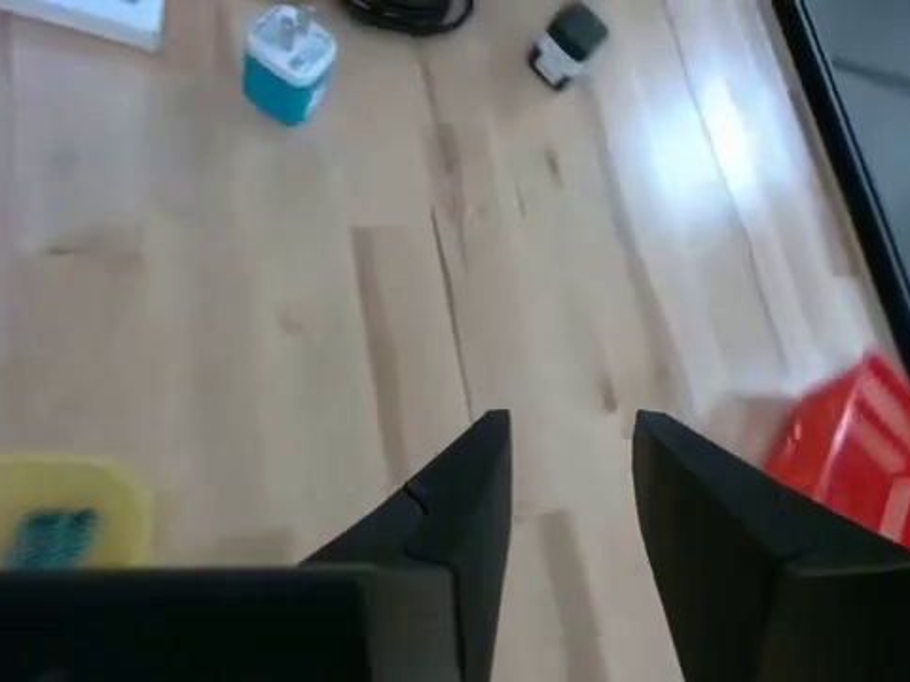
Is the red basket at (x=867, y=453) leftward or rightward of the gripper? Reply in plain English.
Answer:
That's right.
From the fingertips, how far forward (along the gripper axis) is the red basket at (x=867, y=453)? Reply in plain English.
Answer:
Estimated 0.271 metres.
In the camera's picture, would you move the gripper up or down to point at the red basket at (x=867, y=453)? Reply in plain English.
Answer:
Down, in its own frame.
